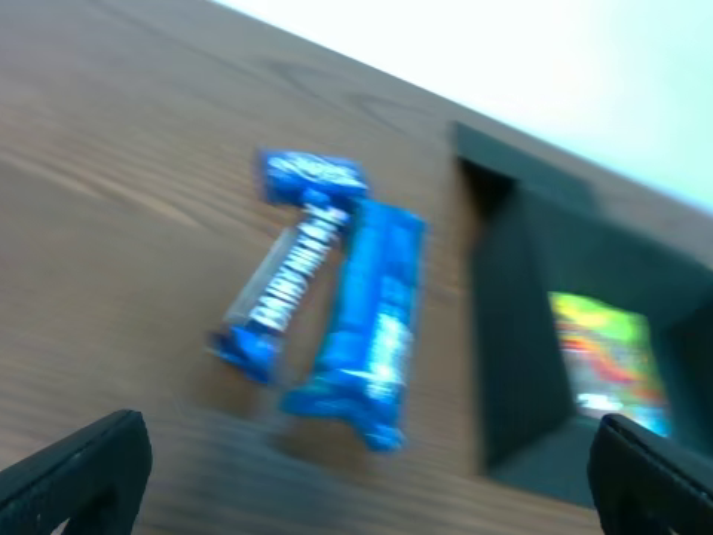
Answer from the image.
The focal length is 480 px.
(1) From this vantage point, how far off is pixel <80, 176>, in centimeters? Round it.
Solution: It's roughly 29 cm from the lens.
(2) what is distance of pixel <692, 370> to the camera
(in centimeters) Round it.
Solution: About 37 cm from the camera.
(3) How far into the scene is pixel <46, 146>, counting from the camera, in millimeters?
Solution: Roughly 299 mm.
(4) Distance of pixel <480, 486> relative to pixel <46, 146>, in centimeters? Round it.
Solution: Just about 33 cm.
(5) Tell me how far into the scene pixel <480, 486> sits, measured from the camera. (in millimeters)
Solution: Roughly 258 mm from the viewpoint.
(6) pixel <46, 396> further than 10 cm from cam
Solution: yes
